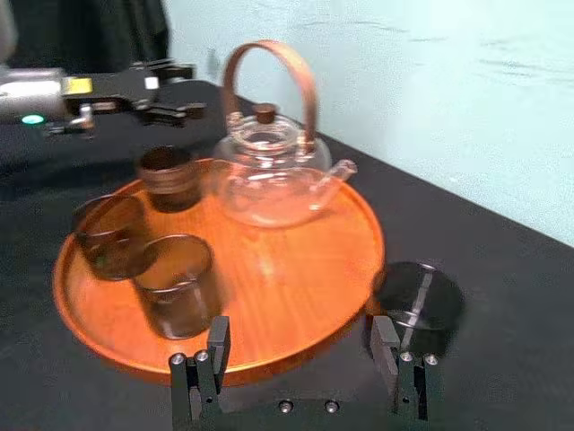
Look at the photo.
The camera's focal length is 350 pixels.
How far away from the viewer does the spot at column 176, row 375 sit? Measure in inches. About 5.7 inches.
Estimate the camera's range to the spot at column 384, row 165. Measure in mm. The camera is 531 millimeters from the spot at column 384, row 165.
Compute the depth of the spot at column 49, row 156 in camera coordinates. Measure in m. That's 0.568 meters.
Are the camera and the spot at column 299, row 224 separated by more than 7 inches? Yes.
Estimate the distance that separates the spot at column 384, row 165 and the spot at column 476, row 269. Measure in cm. Around 22.6 centimeters.
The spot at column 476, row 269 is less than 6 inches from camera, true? No.
